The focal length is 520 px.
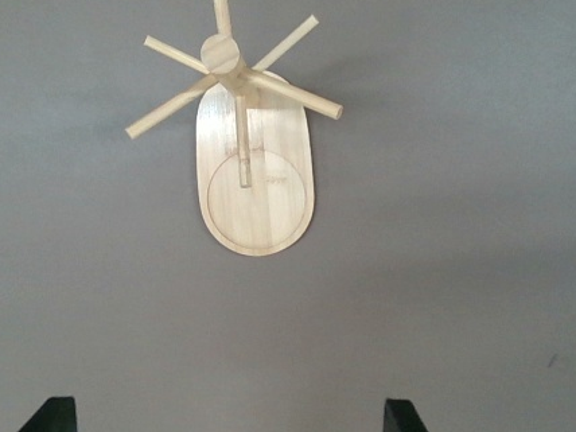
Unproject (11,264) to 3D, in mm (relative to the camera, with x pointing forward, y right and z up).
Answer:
(644, -352, -62)

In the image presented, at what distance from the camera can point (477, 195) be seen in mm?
636

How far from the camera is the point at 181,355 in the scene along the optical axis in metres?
0.66

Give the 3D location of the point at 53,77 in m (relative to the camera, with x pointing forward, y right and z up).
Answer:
(0.615, -0.281, 0.166)

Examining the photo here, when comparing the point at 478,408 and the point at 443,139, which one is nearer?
the point at 443,139

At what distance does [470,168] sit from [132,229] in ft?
1.36

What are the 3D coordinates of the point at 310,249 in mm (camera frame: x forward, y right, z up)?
(643, 27, -42)

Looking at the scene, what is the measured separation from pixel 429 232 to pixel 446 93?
164mm

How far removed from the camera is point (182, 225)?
0.64 m

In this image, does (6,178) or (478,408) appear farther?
(478,408)

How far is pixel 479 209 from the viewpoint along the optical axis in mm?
638

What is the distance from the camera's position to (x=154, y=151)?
629 millimetres

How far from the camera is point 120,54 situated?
613 millimetres

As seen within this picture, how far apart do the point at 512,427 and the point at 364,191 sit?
36.4 cm

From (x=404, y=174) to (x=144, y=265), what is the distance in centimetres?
33.8

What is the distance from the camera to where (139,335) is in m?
0.66

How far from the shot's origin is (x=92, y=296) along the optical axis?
0.65 metres

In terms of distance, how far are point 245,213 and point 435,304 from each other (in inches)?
10.29

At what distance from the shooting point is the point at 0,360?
26.01 inches

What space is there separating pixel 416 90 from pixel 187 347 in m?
0.42
